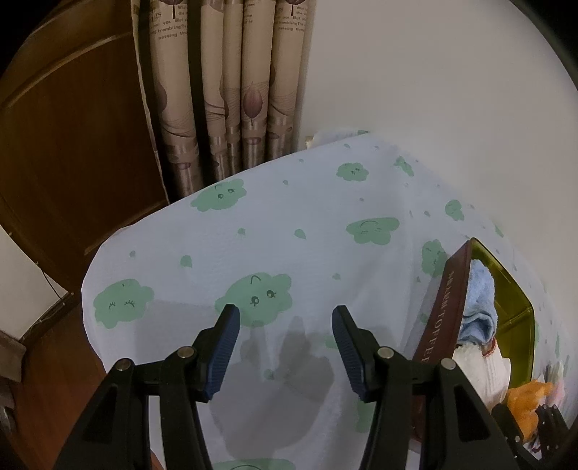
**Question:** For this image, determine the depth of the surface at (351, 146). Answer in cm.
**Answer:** about 36.7 cm

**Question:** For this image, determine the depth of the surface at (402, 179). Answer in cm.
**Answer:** about 32.5 cm

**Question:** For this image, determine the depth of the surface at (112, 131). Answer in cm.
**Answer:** about 30.1 cm

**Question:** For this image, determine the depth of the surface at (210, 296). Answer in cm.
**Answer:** about 17.1 cm

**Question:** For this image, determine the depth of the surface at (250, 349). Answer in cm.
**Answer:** about 15.1 cm

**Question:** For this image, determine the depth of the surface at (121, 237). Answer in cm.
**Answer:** about 19.3 cm

